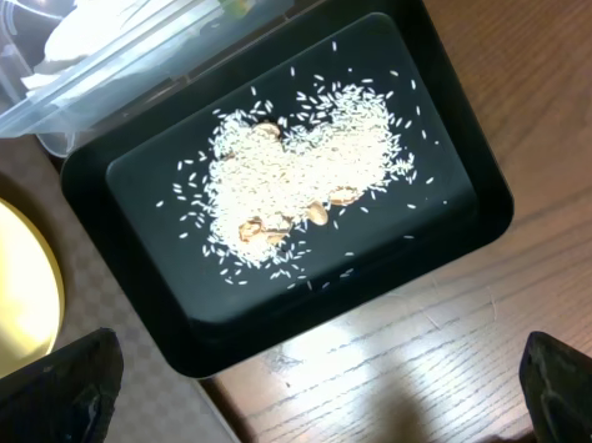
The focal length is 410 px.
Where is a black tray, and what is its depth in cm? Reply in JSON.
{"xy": [215, 321], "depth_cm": 33.3}
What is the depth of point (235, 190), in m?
0.310
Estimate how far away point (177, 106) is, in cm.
29.9
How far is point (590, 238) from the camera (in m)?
0.307
